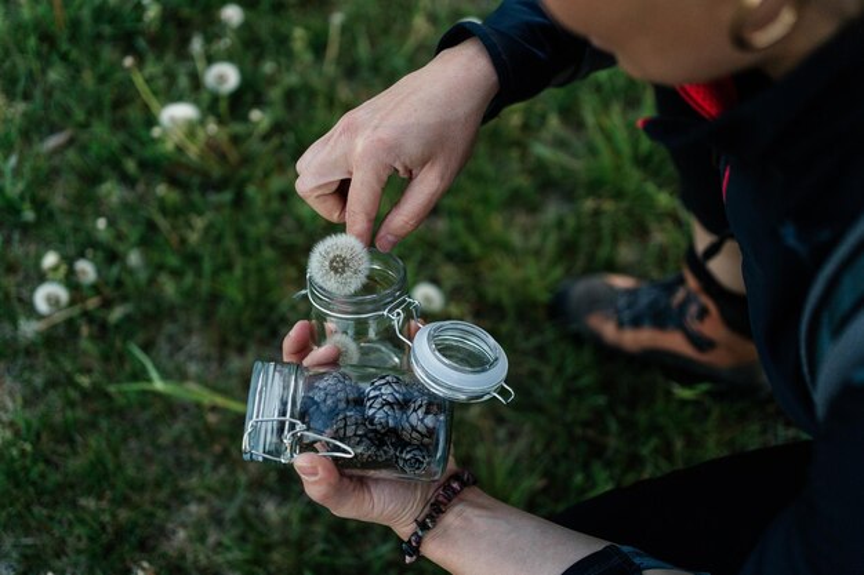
Depth estimate for the jar glass lid near (460,361), please. (in cm) Leave out the unit.
73.1

i need the depth for the second glass jar near (366,316)
(in cm) Leave out the unit.
75.0

Is the distance from the camera to the spot at (304,128) greater than the distance to the metal wire clasp near (296,440)?
yes

Guess how far the spot at (198,317) is from the lens. (in cm) Leave out the unit.
99.9

How far off is the spot at (6,69) from whoever took this picture? (in cm) Leave out the unit.
108.2

If you stretched a string from the second glass jar near (366,316) straight to the metal wire clasp near (296,440), how long would it be? (in cm) Leave out the unit.
7.9

Let me know the depth of the spot at (562,399). (in cm) Leave out the unit.
100.4

